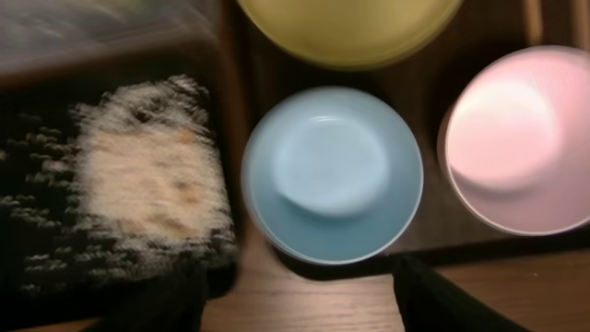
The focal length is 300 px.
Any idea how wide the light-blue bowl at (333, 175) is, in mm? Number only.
125
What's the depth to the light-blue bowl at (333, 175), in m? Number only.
0.238
